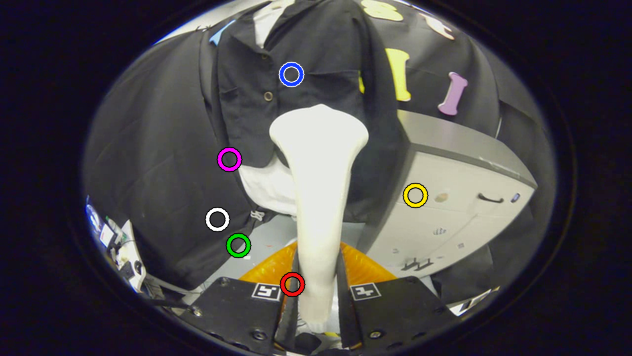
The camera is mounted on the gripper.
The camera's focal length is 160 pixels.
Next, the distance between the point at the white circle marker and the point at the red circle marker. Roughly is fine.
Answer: 1335 mm.
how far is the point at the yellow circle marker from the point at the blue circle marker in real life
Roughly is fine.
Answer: 378 mm.
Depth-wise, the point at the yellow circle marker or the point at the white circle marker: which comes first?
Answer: The point at the yellow circle marker.
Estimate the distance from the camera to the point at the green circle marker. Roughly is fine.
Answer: 1204 mm.
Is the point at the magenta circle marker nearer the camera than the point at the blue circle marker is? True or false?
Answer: False.
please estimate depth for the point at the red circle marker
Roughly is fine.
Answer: 73 mm.
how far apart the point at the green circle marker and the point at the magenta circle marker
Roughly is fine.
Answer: 884 mm.
